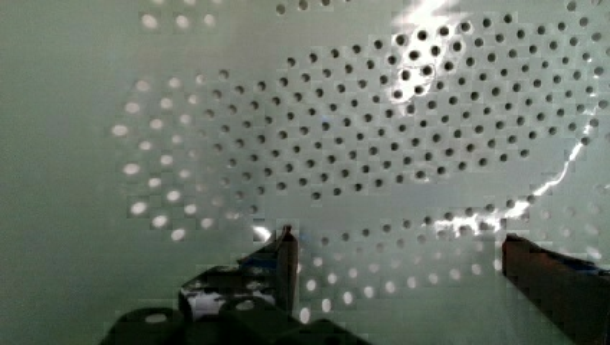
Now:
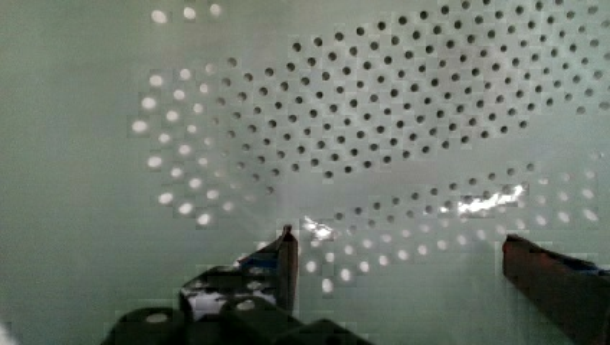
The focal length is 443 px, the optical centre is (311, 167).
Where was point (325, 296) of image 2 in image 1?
out of view
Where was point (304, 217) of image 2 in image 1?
out of view
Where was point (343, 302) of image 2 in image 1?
out of view
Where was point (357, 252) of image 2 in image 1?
out of view
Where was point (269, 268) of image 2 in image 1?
on the gripper
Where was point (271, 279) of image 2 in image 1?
on the gripper
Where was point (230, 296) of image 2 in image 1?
on the gripper
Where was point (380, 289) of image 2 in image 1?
out of view
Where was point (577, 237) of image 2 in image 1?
out of view
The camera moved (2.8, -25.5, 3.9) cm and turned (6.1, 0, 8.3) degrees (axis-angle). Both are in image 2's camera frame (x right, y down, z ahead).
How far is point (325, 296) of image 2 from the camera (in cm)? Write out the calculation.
Match in image 1: out of view, so can't triangulate
Depth by eye ~ 17.5 cm
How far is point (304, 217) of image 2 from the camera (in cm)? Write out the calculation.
Match in image 1: out of view, so can't triangulate
Depth by eye ~ 17.3 cm
